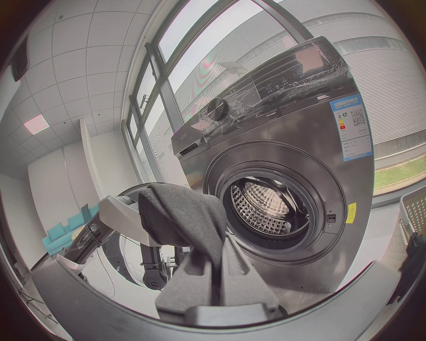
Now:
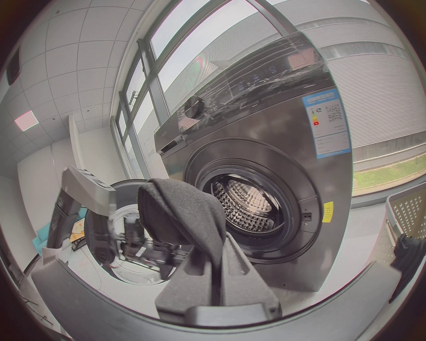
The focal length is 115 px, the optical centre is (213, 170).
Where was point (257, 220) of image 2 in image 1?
[275, 222]
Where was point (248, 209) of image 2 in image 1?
[265, 211]
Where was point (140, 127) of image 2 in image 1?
[151, 130]
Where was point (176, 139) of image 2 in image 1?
[198, 141]
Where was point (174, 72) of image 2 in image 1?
[185, 75]
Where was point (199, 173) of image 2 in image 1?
[221, 176]
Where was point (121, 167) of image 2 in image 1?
[132, 170]
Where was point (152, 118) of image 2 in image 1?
[162, 120]
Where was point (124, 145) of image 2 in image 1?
[135, 148]
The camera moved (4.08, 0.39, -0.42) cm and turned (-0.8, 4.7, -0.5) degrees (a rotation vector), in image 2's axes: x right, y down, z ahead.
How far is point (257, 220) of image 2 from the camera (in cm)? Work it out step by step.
Match in image 1: (275, 222)
Lens distortion: too large to triangulate
Depth by eye ≈ 52.1 cm
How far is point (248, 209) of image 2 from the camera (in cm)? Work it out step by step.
Match in image 1: (265, 211)
Lens distortion: small
Corrected for the turn = (265, 211) rotated by (0.8, -4.7, 0.5) degrees = (253, 208)
Parallax in x = 253 - 248 = 5 px, too small to triangulate
Depth by eye ≈ 57.3 cm
